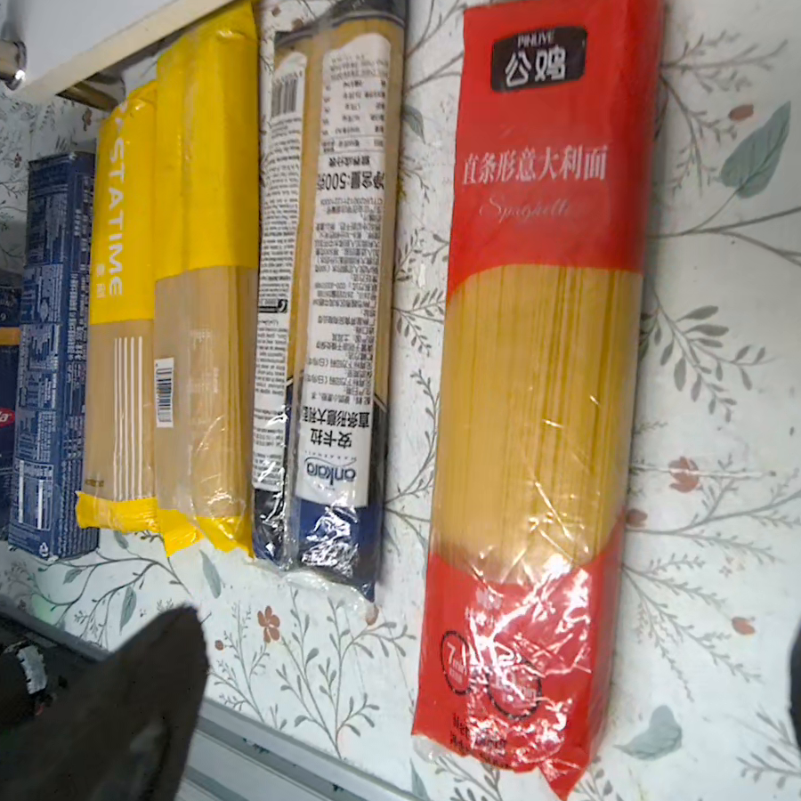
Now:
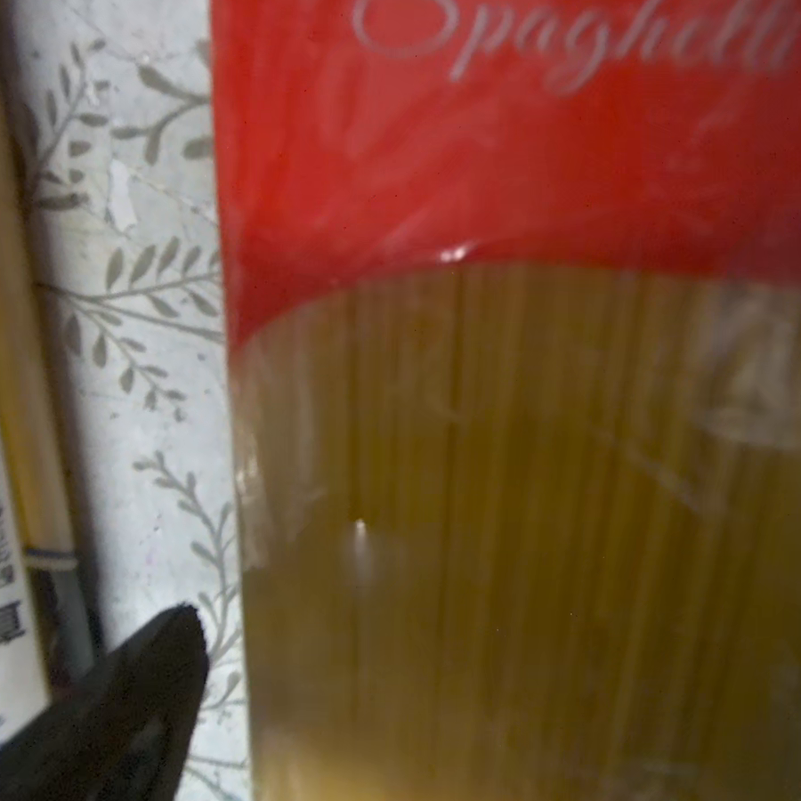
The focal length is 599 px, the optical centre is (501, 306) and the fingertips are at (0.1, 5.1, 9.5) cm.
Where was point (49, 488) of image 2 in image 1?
[384, 376]
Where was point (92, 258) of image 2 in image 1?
[409, 297]
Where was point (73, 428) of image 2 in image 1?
[393, 361]
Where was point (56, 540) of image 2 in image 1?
[383, 398]
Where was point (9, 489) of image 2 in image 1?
[375, 368]
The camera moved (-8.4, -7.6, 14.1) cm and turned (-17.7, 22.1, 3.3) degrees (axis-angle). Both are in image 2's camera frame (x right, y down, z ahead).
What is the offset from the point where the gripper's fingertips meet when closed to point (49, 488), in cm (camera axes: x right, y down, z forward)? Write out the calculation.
In image 1: (384, 376)
Lens distortion: small
Without the rotation = (384, 376) rotated by (17.7, -22.1, -3.3) degrees = (104, 198)
Parallax in y = 198 - 488 = -290 px
Pixels from centre = 198 - 306 = -108 px
Depth = (focal length × move down - pixels from centre × move ahead) / parallax = (599 × (-7.6) - (-108) × 14.1) / (-290) = (-4552.4 - (-1522.8)) / (-290) = -3029.6 / (-290) = 10.4 cm
Right of the camera ≈ -7.9 cm
Down from the camera ≈ 3.0 cm
From the fingertips = (right, down, depth) - fingertips = (-7.9, 3.0, 10.4) - (0.1, 5.1, 9.5) = (-8.0, -2.1, 0.9) cm
Would closing now pinch that exact spot? no
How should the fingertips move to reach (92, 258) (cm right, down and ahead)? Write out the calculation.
In image 1: (409, 297)
Lens distortion: small
Without the rotation = (409, 297) rotated by (17.7, -22.1, -3.3) degrees = (121, 100)
Parallax in y = 100 - 258 = -158 px
Pixels from centre = 100 - 306 = -206 px
Depth = (focal length × move down - pixels from centre × move ahead) / parallax = (599 × (-7.6) - (-206) × 14.1) / (-158) = (-4552.4 - (-2904.6)) / (-158) = -1647.8 / (-158) = 10.4 cm
Right of the camera = (x - centre x) × depth / focal length = (92 - 501) × 10.4 / 599 = -7.1 cm
Down from the camera = (y - centre y) × depth / focal length = (258 - 306) × 10.4 / 599 = -0.8 cm
From the fingertips = (right, down, depth) - fingertips = (-7.1, -0.8, 10.4) - (0.1, 5.1, 9.5) = (-7.2, -5.9, 0.9) cm
Would closing now pinch that exact spot? no
